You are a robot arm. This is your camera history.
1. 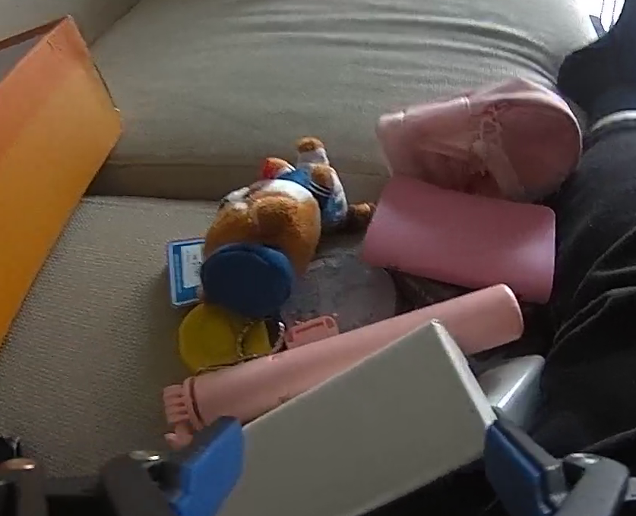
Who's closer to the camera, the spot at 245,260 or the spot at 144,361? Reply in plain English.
Depth-wise, of the spot at 245,260 and the spot at 144,361, the nearer is the spot at 245,260.

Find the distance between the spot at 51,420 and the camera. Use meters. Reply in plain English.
The spot at 51,420 is at a depth of 0.256m.

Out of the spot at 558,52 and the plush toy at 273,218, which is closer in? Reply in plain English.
Comparing the spot at 558,52 and the plush toy at 273,218, the smaller distance from the camera belongs to the plush toy at 273,218.

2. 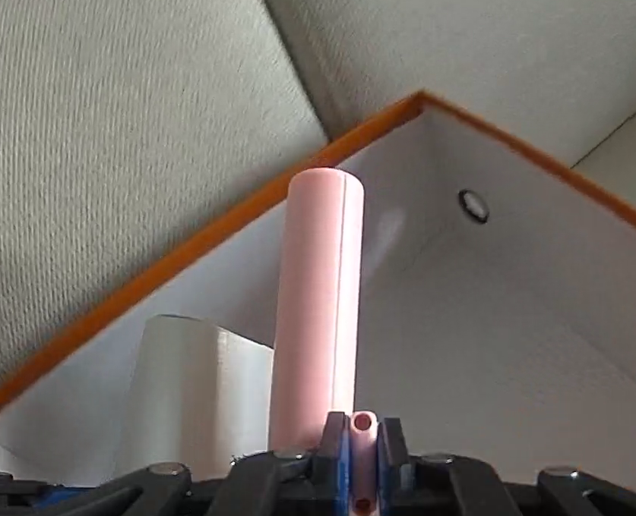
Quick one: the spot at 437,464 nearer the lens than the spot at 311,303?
yes

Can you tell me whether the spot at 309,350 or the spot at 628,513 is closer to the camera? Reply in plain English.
Of the spot at 309,350 and the spot at 628,513, the one in front from the camera's view is the spot at 628,513.

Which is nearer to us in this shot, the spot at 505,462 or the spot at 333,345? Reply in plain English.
Comparing how far the spot at 505,462 and the spot at 333,345 are from the camera, the nearer is the spot at 333,345.

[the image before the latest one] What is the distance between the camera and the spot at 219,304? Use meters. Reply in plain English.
The spot at 219,304 lies at roughly 0.250m from the camera.

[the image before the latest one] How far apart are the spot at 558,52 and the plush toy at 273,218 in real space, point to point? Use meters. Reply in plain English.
The real-world distance between the spot at 558,52 and the plush toy at 273,218 is approximately 0.233m.

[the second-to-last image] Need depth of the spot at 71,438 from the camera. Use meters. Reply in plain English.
The spot at 71,438 is at a depth of 0.250m.

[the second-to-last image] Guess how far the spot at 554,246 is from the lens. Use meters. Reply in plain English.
Seen from the camera, the spot at 554,246 lies at a depth of 0.250m.

